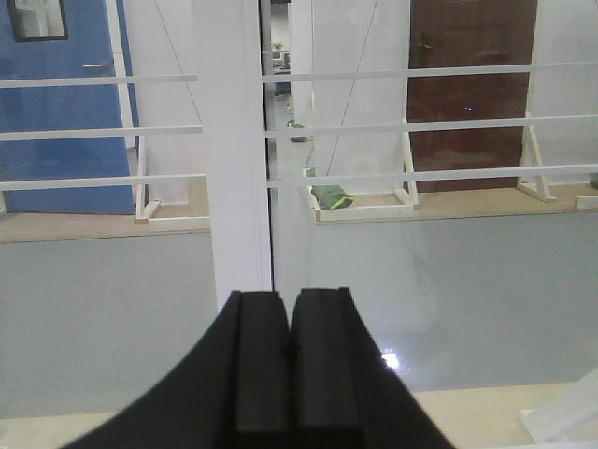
Looking through the camera, the point at (134, 113) is about 24.9 in away.
A straight line from the point at (268, 114) to the point at (144, 432) would be 21.5 in long.
The point at (256, 402) appears at a camera distance of 3.0 in.
